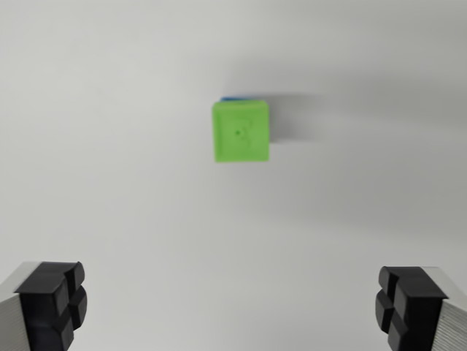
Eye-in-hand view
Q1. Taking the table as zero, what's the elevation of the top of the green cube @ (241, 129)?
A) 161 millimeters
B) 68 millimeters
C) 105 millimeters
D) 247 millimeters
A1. C

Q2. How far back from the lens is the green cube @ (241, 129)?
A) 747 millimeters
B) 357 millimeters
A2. B

